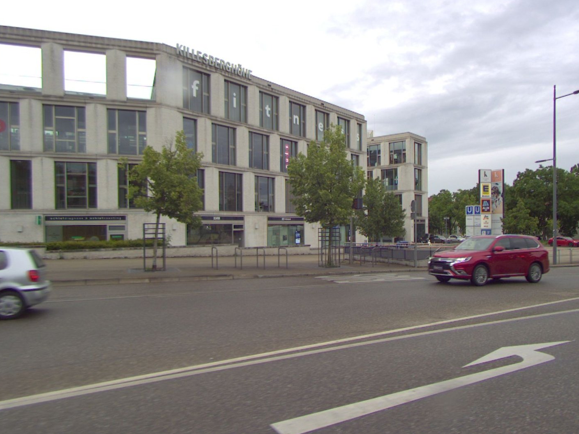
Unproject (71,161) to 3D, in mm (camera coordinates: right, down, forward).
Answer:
(-16394, -4028, 30829)

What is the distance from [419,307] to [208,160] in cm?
2864

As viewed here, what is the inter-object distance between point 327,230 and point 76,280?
1281 cm

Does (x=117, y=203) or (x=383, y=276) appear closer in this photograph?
(x=383, y=276)

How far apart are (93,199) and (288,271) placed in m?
20.6

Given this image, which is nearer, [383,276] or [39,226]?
[383,276]

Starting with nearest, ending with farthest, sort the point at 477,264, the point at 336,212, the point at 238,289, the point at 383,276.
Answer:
the point at 238,289 < the point at 477,264 < the point at 383,276 < the point at 336,212

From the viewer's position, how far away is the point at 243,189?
37.6 meters

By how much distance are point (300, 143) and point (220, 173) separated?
36.4 ft

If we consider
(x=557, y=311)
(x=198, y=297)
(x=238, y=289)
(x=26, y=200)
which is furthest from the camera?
(x=26, y=200)

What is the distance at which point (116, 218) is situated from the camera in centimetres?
3041

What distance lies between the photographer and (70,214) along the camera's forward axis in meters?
29.6

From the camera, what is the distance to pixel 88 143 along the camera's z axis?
30.1 metres

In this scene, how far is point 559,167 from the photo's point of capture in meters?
71.3

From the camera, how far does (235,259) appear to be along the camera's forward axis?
21489 millimetres

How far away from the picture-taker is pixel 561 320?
681 centimetres

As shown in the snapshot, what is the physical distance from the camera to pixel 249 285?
1291cm

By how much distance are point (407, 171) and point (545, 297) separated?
2142 inches

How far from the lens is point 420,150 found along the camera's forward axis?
65543 mm

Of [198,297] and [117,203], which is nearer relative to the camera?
[198,297]

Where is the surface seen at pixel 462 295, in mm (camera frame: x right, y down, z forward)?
(4414, 1926, 10227)

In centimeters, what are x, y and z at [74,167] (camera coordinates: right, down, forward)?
(-1627, -360, 3102)

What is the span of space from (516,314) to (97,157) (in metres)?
29.9
